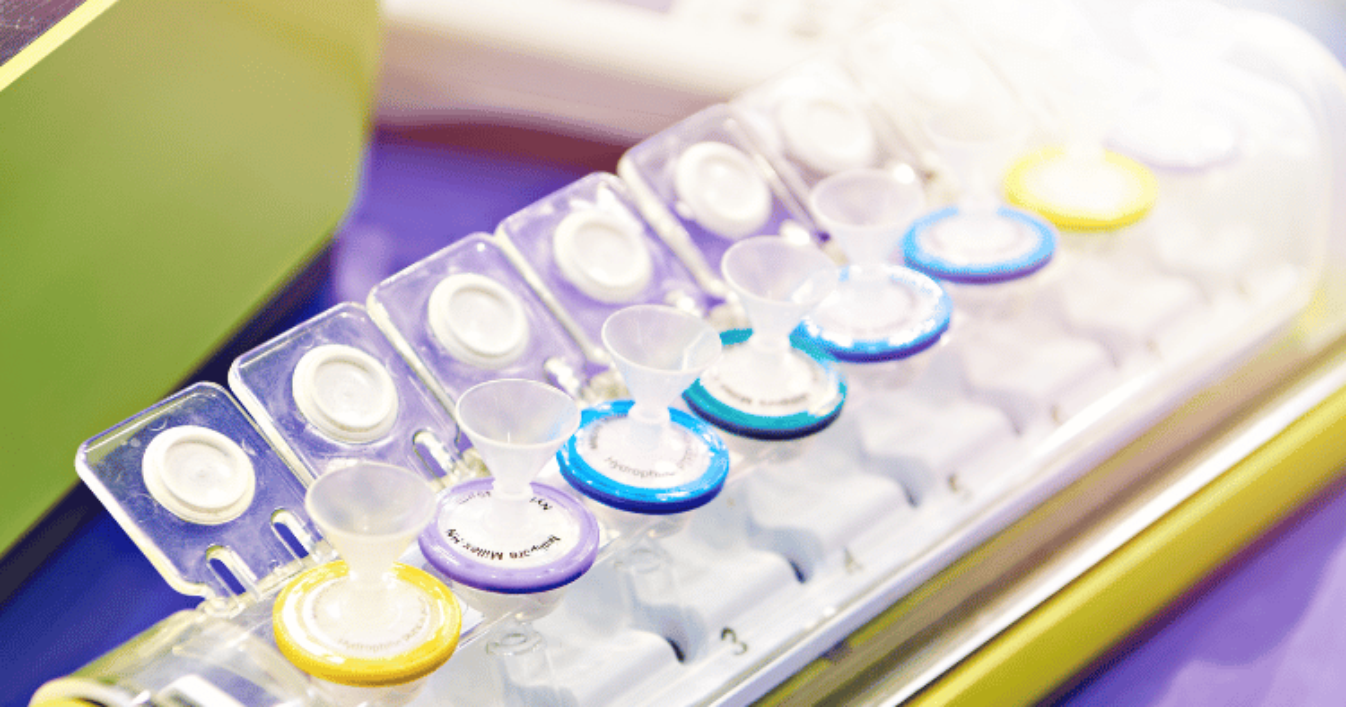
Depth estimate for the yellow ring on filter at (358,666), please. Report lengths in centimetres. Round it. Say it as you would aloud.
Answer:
Thirty-six centimetres.
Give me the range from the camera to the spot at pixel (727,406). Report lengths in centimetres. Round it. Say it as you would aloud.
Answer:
Forty-four centimetres.
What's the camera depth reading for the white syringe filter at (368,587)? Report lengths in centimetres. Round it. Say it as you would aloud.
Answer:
Thirty-seven centimetres.
